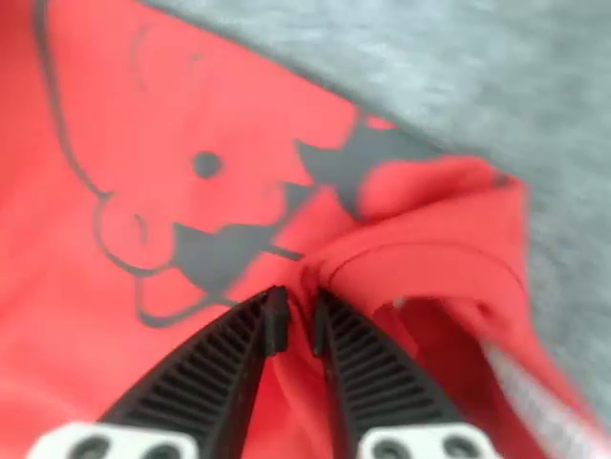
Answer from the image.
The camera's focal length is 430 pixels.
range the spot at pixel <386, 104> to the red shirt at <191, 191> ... 0.063 metres
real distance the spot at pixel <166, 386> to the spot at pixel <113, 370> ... 0.060 metres
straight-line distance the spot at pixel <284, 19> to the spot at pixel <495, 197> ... 0.076 metres
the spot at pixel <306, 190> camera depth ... 0.129 metres
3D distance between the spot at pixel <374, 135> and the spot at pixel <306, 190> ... 0.025 metres
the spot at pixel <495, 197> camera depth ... 0.122 metres
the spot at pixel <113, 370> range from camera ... 0.135 metres
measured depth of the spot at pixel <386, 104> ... 0.125 metres
